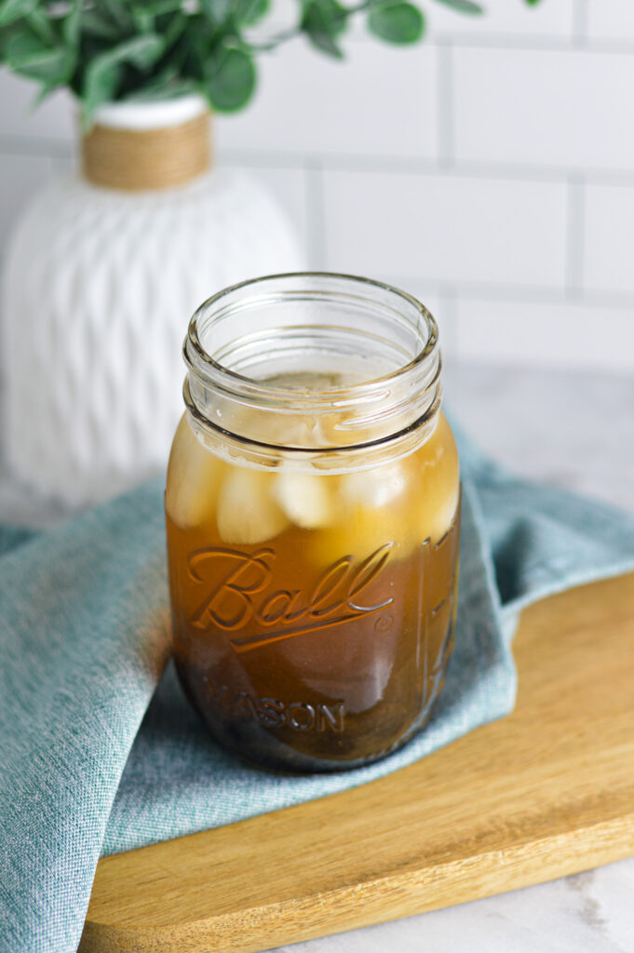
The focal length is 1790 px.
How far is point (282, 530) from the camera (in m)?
0.477
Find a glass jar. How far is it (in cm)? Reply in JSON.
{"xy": [311, 521], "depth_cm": 47.6}
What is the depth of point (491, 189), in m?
0.777
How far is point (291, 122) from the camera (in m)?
0.777
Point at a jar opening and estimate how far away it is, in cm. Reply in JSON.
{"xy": [312, 362], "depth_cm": 53.0}
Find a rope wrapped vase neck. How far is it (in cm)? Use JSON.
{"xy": [147, 146], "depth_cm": 64.5}
